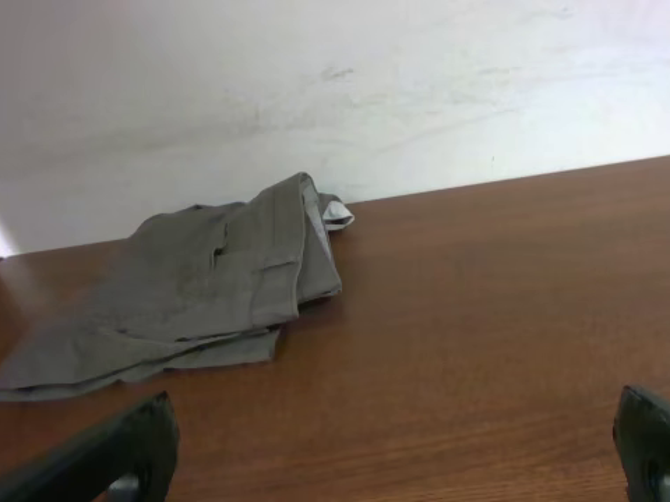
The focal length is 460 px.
How far does the arm still need to advance before the fingertips are even with the grey-khaki garment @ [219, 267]? In centimetres, please.
=> 32 cm
Checking alignment with the grey-khaki garment: does the arm go left or right?
=> Left
